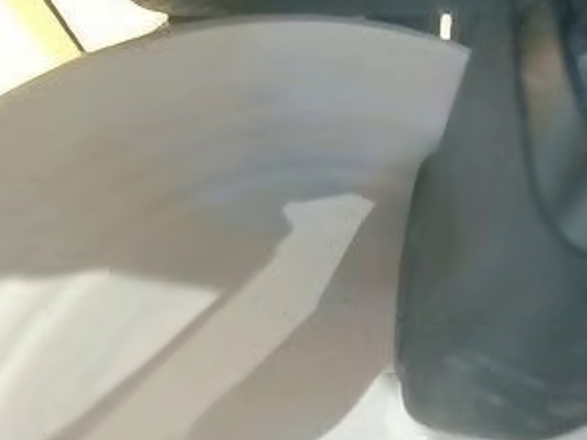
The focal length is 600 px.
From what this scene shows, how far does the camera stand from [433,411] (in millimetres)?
78

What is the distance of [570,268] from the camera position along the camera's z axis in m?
0.044

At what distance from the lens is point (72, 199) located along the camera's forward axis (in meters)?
0.065

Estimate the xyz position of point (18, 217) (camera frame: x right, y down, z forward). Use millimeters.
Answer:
(-26, 0, 63)

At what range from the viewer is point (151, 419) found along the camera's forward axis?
0.302 ft

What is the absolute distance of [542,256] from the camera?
44 millimetres

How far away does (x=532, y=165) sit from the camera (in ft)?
0.136

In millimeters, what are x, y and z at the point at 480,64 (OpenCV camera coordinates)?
(16, -14, 50)

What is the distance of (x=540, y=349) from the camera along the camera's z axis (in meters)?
0.053

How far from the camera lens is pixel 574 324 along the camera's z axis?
49mm

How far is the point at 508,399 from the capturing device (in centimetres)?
6.2
